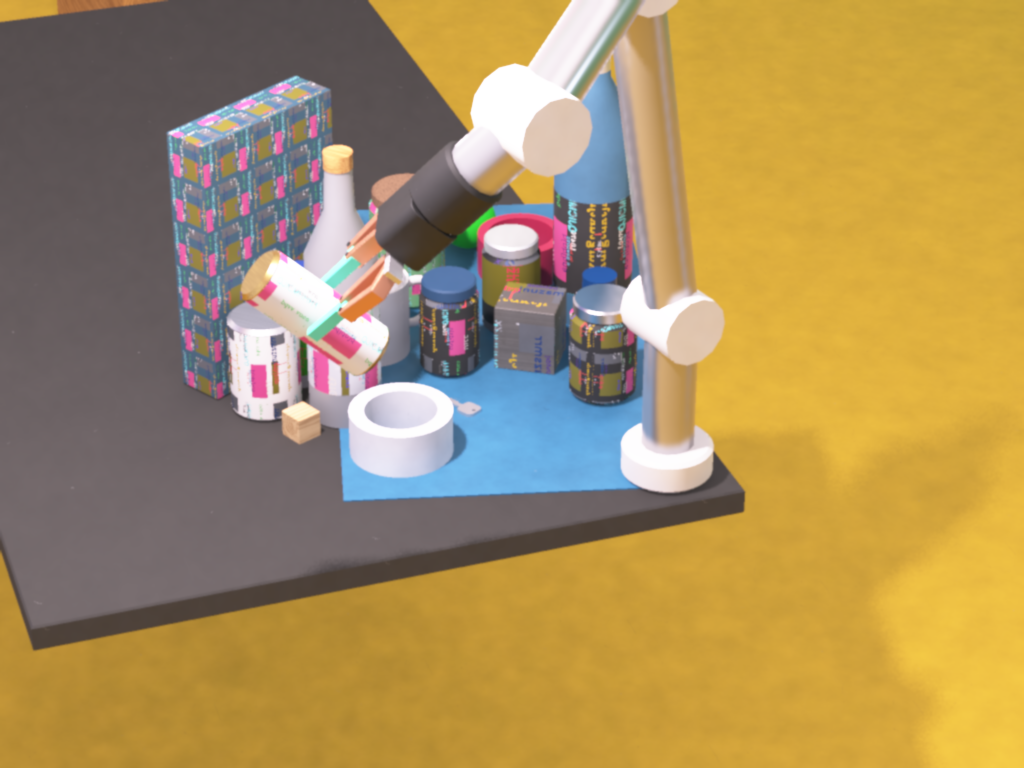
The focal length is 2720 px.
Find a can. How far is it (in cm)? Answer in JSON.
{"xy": [307, 306], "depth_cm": 239.3}
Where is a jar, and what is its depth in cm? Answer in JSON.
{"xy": [601, 347], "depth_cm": 283.3}
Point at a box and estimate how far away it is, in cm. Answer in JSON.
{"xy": [530, 327], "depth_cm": 290.5}
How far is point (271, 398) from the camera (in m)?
2.83
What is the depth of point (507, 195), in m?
3.30
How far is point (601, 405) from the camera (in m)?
2.88
